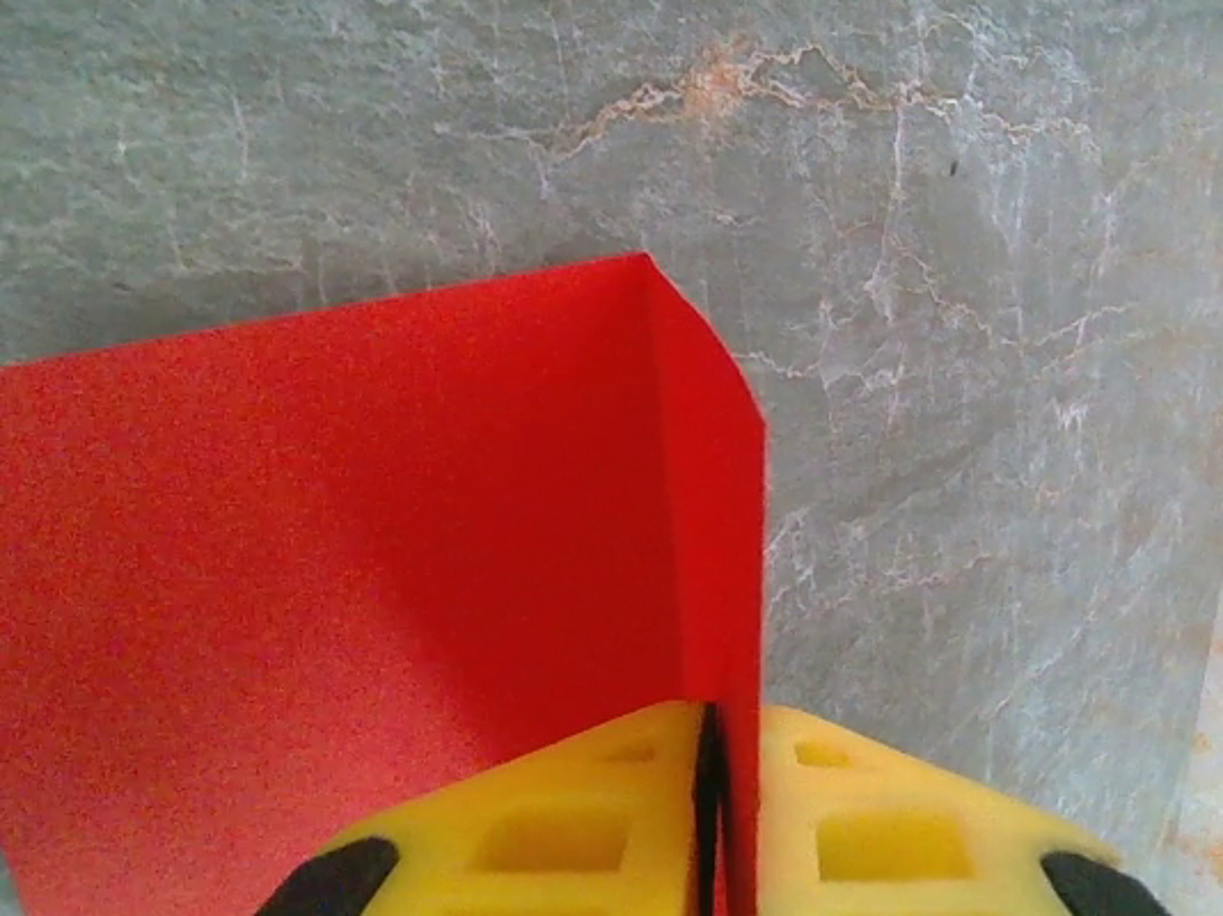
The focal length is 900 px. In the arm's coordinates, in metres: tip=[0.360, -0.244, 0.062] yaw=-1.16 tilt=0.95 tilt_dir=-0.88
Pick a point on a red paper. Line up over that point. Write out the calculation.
Red paper: at (333, 559)
Spot straight below the gripper: (466, 642)
Error right in the picture ~ -0.017 m
Error up in the picture ~ 0.017 m
Picture right, in the arm's axes = (cos(yaw), sin(yaw)) = (cos(-1.16), sin(-1.16)) = (0.399, -0.917)
Picture up, in the arm's axes = (-sin(yaw), cos(yaw)) = (0.917, 0.399)
Move = error right * picture right + error up * picture up = -0.017 * (0.399, -0.917) + 0.017 * (0.917, 0.399) = (0.009, 0.022) m
Target = tip + move = (0.360, -0.244) + (0.009, 0.022) = (0.369, -0.222) m
Length of the move = sqrt(0.009**2 + 0.022**2) = 0.024 m
Lined up to begin with (within 0.02 m)? 0.024 >= 0.02, so no
